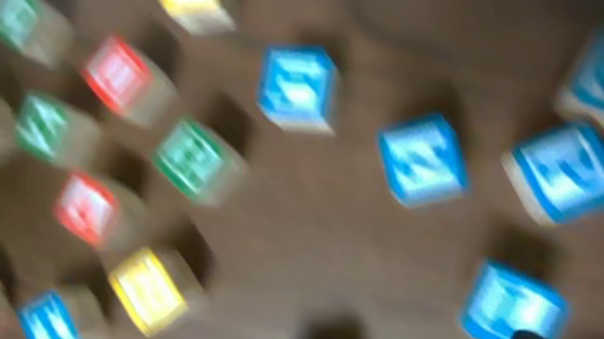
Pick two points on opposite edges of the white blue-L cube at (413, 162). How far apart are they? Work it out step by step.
Actual size ≈ 3.2 cm
Opposite edges: (384, 170), (459, 151)
Apparent size = √((459 - 384)² + (170 - 151)²) = 77 px
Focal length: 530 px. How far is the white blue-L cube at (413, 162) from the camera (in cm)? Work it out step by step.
Distance = focal length · actual size / apparent size = 530 · 3.2 / 77 = 22.0 cm
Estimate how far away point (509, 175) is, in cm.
24.0
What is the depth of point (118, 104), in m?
0.28
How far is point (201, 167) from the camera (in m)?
0.26
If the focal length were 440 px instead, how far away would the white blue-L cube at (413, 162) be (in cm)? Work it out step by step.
Distance = focal length · actual size / apparent size = 440 · 3.2 / 77 = 18.3 cm
